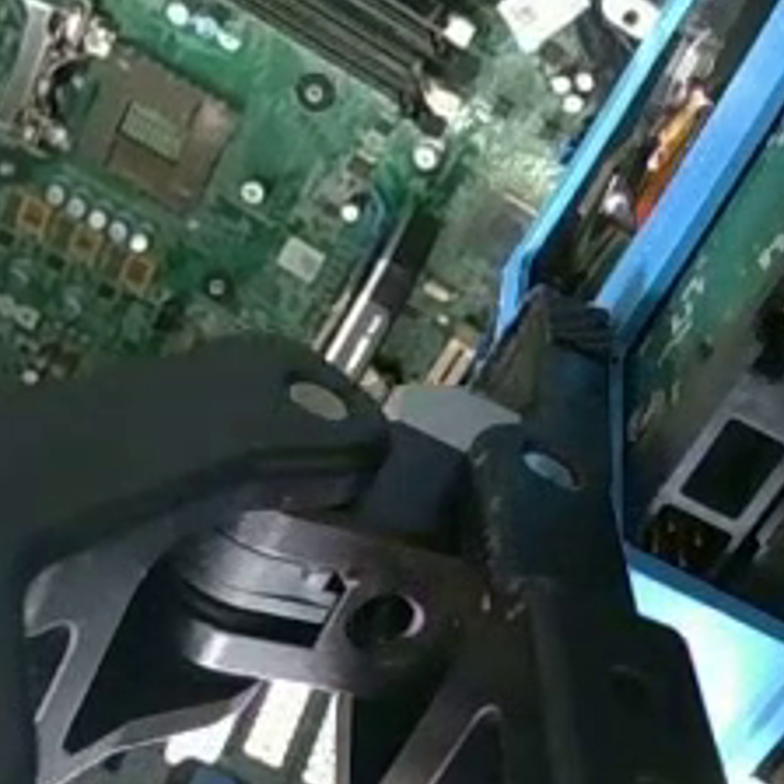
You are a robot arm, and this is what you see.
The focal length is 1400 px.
Not the length, the width: how wide is the square chip at pixel (155, 131)? (Unit: cm) Tell me briefly.

Around 4.1 cm, I'd say.

